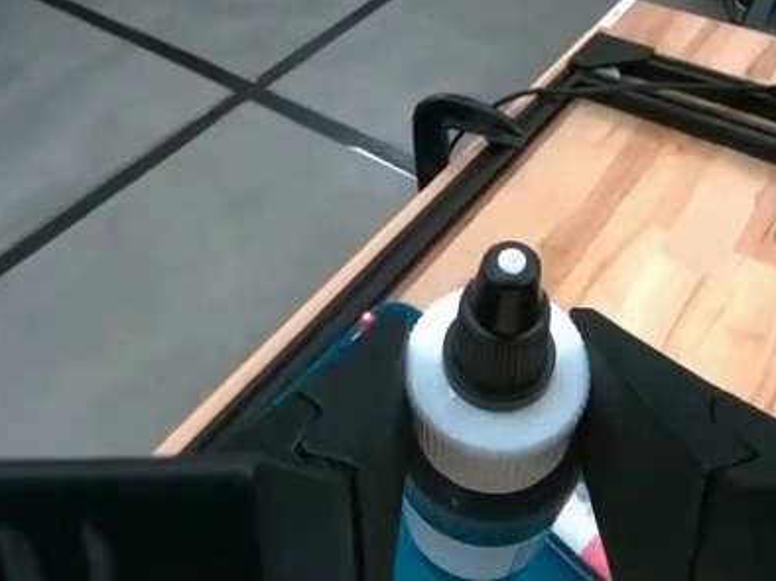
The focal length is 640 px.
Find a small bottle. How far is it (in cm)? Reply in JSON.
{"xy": [497, 351], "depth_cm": 7.9}
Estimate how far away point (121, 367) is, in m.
1.424
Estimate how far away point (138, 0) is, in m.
2.607
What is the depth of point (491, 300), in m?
0.077
